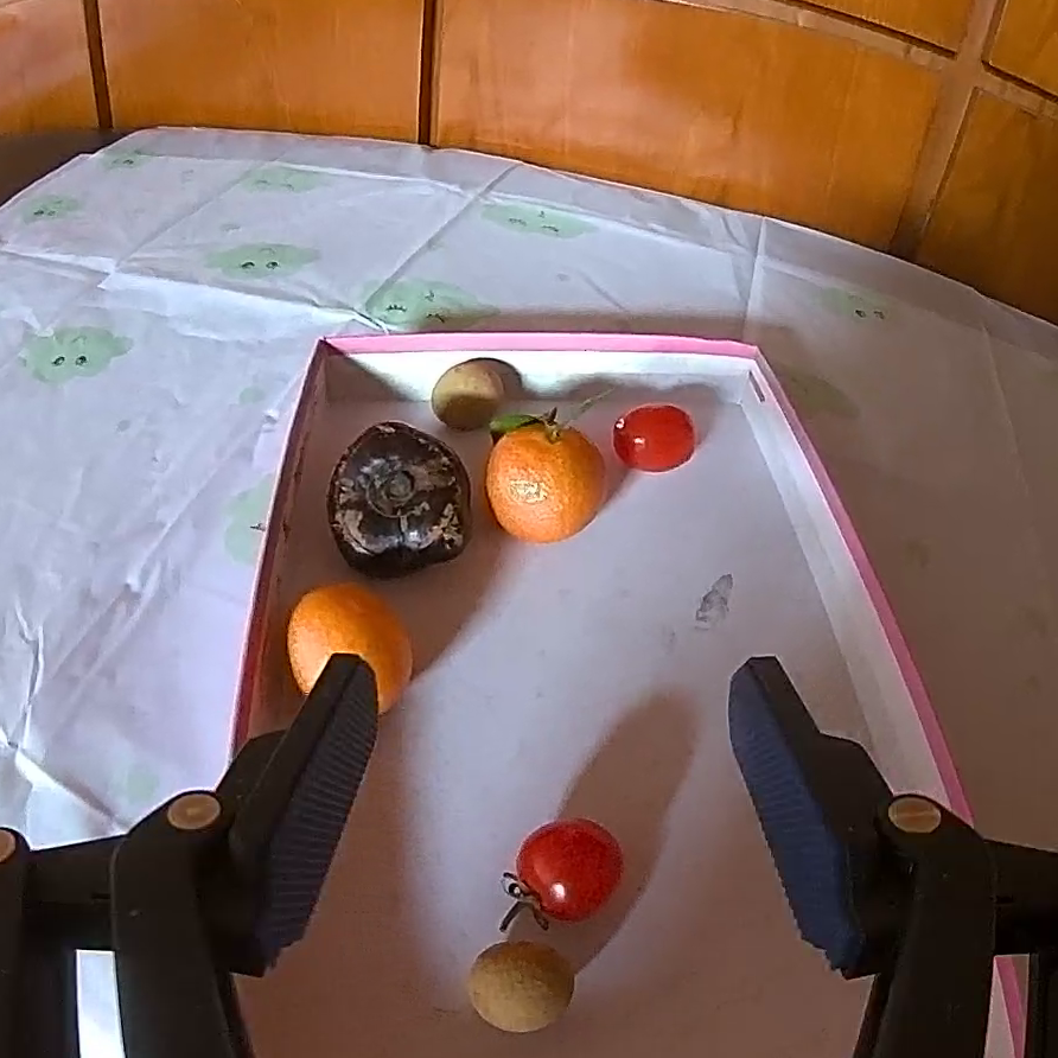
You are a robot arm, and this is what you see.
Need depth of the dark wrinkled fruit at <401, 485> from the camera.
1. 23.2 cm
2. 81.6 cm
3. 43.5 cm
1. 23.2 cm
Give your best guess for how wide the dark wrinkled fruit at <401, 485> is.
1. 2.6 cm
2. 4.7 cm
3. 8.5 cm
2. 4.7 cm
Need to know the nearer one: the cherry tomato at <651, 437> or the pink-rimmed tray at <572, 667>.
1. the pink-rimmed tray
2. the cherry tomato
1. the pink-rimmed tray
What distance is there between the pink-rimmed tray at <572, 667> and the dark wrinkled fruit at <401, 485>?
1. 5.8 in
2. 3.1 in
2. 3.1 in
